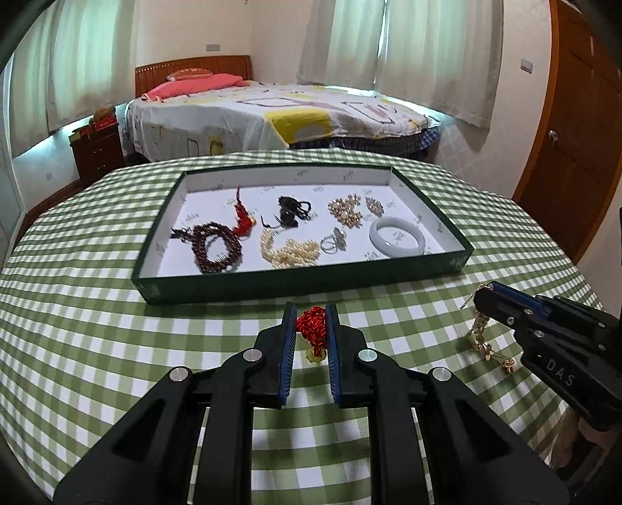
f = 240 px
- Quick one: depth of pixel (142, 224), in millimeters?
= 253
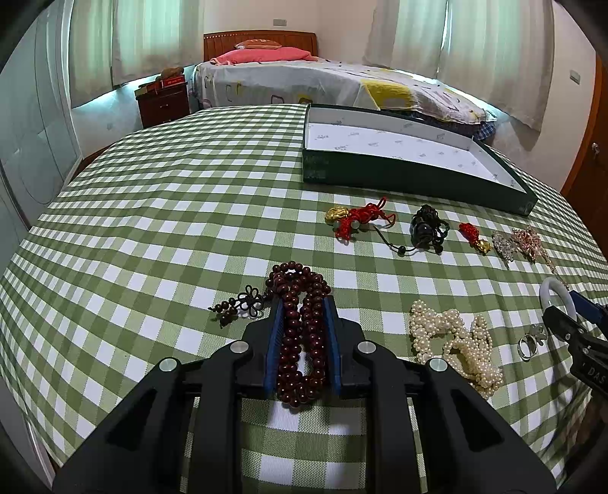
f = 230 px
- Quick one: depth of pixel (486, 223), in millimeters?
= 196
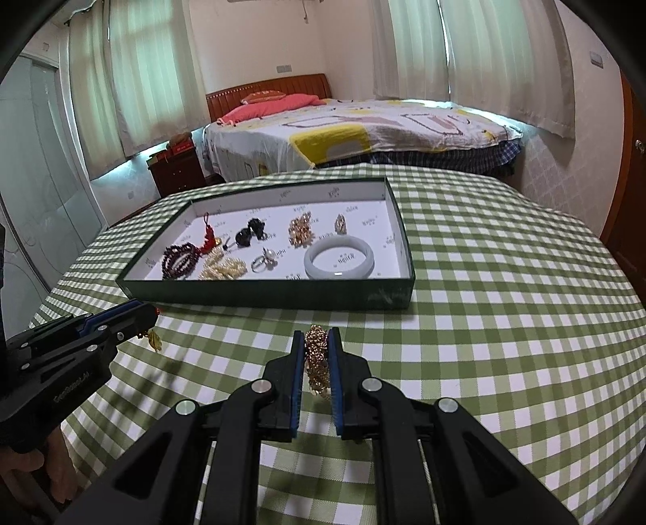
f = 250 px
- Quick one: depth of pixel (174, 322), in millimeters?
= 216
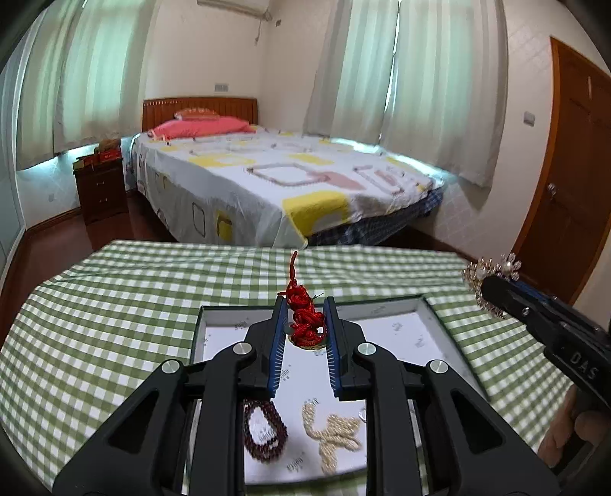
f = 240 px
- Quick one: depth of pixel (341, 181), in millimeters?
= 738
